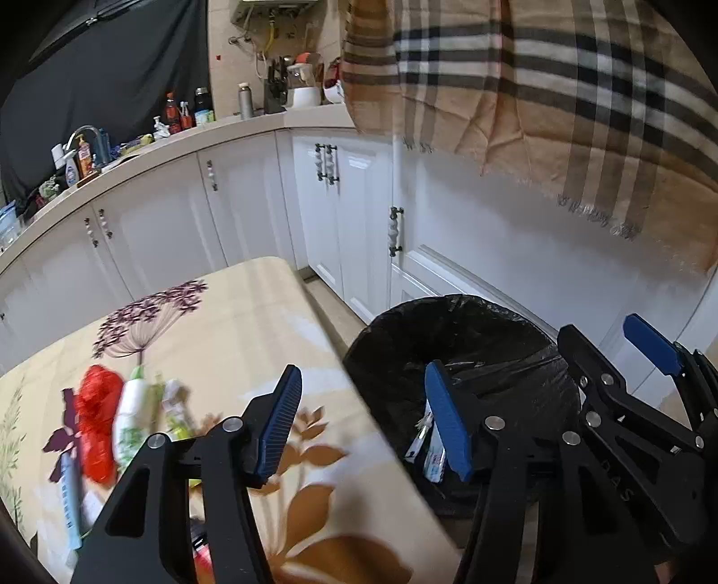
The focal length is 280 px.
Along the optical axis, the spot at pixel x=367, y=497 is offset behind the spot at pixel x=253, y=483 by 6.1 centimeters.
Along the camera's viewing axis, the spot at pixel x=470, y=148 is 29.0 centimeters out.
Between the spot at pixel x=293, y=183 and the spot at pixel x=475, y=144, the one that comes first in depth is the spot at pixel x=475, y=144.
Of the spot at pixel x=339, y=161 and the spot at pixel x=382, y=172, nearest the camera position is the spot at pixel x=382, y=172.
